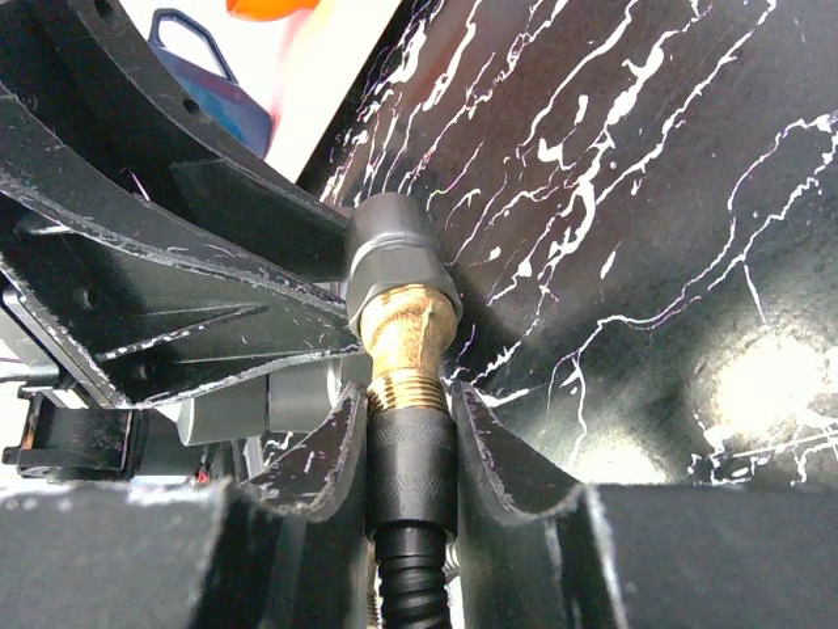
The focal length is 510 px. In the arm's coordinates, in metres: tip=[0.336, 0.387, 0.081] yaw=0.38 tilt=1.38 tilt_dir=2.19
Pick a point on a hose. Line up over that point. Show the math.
Hose: pixel (414, 492)
Spot straight below the gripper: (558, 415)
Gap right in the picture: about 0.025 m, after correcting for the viewing angle (in raw pixels, the point is left of the landing spot)
Gap up in the picture: about -0.032 m
Picture right, in the arm's axes = (cos(yaw), sin(yaw)) = (cos(0.38), sin(0.38)) = (0.929, 0.371)
Picture up, in the arm's axes = (-sin(yaw), cos(yaw)) = (-0.371, 0.929)
Move = gap right * picture right + gap up * picture up = 0.025 * (0.929, 0.371) + (-0.032) * (-0.371, 0.929) = (0.035, -0.020) m
Goal = tip + move = (0.336, 0.387) + (0.035, -0.020) = (0.371, 0.367) m
Distance to move = sqrt(0.035^2 + (-0.020)^2) = 0.040 m
Lined up before moving (within 0.02 m)? 0.040 >= 0.02, so no
